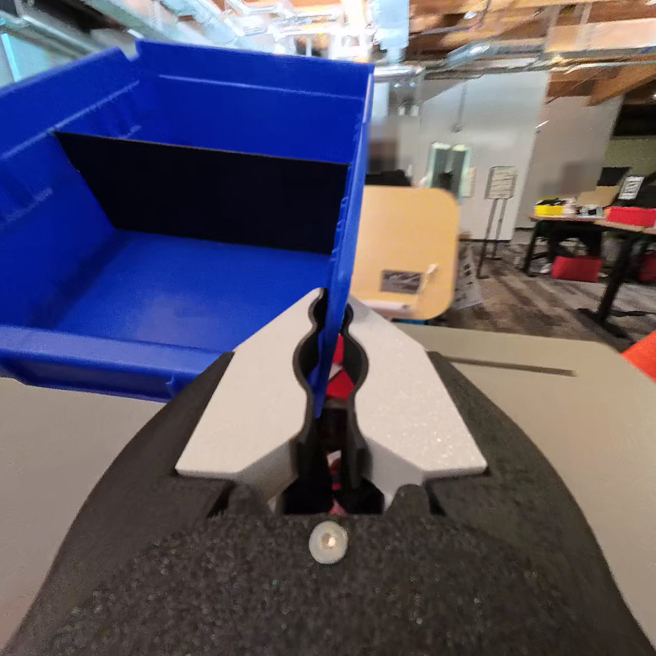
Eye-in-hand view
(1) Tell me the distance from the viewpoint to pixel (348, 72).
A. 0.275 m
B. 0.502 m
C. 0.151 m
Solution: A
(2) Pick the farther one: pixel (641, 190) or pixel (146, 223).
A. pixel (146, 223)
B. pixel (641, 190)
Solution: B
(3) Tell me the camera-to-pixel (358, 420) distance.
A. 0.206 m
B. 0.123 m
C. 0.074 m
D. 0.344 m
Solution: C
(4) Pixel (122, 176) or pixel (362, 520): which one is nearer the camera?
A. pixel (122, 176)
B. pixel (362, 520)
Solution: B
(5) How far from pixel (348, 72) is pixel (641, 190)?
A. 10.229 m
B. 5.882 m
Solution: B
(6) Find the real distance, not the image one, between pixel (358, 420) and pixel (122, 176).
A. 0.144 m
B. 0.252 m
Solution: B
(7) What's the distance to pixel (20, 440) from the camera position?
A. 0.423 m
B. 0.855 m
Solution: A
